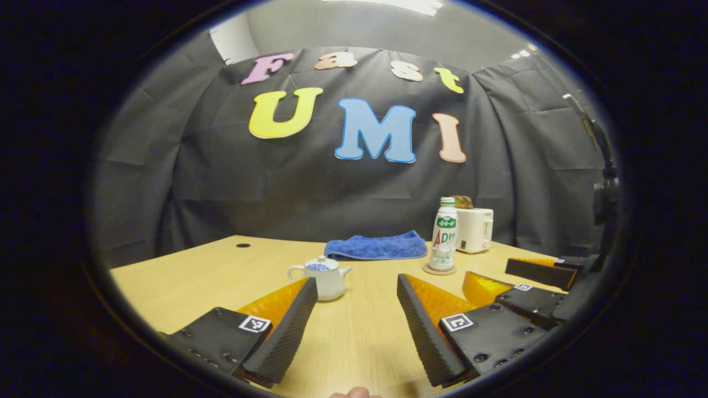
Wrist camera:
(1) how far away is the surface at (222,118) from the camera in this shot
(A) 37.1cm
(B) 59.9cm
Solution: B
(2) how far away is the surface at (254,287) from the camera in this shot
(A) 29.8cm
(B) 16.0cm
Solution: A
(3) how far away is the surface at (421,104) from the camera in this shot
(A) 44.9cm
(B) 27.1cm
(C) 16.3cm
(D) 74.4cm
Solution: D
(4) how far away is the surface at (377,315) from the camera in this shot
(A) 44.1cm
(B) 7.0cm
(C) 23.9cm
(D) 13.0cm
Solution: C
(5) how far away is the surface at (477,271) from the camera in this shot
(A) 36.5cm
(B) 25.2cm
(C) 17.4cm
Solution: A
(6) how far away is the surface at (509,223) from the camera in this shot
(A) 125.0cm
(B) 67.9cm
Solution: B
